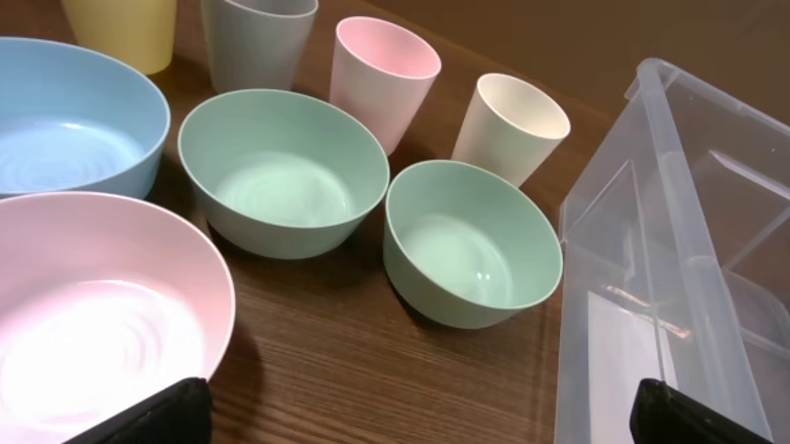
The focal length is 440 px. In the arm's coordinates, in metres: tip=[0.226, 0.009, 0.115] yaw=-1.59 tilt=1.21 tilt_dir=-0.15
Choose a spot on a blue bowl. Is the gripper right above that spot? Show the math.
Blue bowl: at (79, 108)
Spot straight below the gripper: below the picture
Error right in the picture: about -0.184 m
Error up in the picture: about 0.201 m
Picture right, in the arm's axes = (cos(yaw), sin(yaw)) = (cos(-1.59), sin(-1.59)) = (-0.019, -1.000)
Picture up, in the arm's axes = (-sin(yaw), cos(yaw)) = (1.000, -0.019)
Move = error right * picture right + error up * picture up = -0.184 * (-0.019, -1.000) + 0.201 * (1.000, -0.019) = (0.204, 0.180) m
Goal = tip + move = (0.226, 0.009) + (0.204, 0.180) = (0.430, 0.189) m
Distance to move = sqrt(0.204^2 + 0.180^2) = 0.272 m
Lined up (within 0.02 m)? 0.272 >= 0.02, so no
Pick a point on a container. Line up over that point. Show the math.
Container: at (737, 256)
Spot straight below the gripper: below the picture
Error right in the picture: about 0.346 m
Error up in the picture: about 0.227 m
Picture right, in the arm's axes = (cos(yaw), sin(yaw)) = (cos(-1.59), sin(-1.59)) = (-0.019, -1.000)
Picture up, in the arm's axes = (-sin(yaw), cos(yaw)) = (1.000, -0.019)
Move = error right * picture right + error up * picture up = 0.346 * (-0.019, -1.000) + 0.227 * (1.000, -0.019) = (0.220, -0.350) m
Goal = tip + move = (0.226, 0.009) + (0.220, -0.350) = (0.446, -0.341) m
Distance to move = sqrt(0.220^2 + (-0.350)^2) = 0.413 m
Lined up before the move (within 0.02 m)? 0.413 >= 0.02, so no
